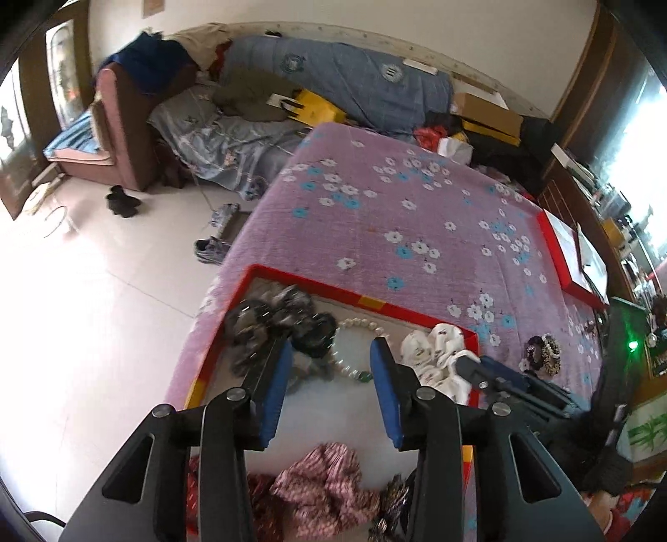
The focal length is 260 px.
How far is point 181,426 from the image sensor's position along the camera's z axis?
0.065 metres

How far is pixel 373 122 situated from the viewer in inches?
48.98

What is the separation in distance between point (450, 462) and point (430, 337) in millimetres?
213

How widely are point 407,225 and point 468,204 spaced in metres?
0.186

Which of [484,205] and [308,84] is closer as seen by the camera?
[484,205]

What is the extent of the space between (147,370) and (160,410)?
1089 millimetres

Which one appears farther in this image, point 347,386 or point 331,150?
point 331,150

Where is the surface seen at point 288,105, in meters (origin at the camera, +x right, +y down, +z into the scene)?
(-0.240, -0.944, 1.157)

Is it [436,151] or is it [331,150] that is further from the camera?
[436,151]

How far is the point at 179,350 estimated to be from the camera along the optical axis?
896 millimetres

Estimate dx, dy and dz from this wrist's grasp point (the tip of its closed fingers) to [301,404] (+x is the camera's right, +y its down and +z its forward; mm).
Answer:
(-27, 77, 76)

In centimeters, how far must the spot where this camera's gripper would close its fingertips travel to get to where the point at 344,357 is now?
11.6

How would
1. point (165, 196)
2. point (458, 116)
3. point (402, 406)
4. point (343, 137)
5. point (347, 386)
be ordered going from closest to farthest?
1. point (402, 406)
2. point (347, 386)
3. point (343, 137)
4. point (458, 116)
5. point (165, 196)

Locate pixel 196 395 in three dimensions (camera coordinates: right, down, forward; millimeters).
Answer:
(-112, 96, 175)

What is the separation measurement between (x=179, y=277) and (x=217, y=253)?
231mm

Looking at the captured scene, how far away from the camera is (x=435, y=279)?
327mm

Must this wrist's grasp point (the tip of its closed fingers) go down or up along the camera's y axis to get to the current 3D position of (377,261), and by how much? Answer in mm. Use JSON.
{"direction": "up", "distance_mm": 57}

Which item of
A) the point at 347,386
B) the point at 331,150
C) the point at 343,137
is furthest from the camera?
the point at 343,137

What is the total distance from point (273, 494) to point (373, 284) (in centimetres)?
24.6

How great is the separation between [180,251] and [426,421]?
4.409 ft

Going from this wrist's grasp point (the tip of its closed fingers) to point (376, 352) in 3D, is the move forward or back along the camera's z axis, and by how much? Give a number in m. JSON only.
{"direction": "back", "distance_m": 0.019}

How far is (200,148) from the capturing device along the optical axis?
103.5cm

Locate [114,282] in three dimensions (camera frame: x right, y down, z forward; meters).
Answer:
(-1.119, 0.021, 0.969)

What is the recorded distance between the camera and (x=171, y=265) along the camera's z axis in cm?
108.4

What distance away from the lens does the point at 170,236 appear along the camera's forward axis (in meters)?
1.168

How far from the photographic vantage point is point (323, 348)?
212 mm

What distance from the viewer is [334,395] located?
0.217 m
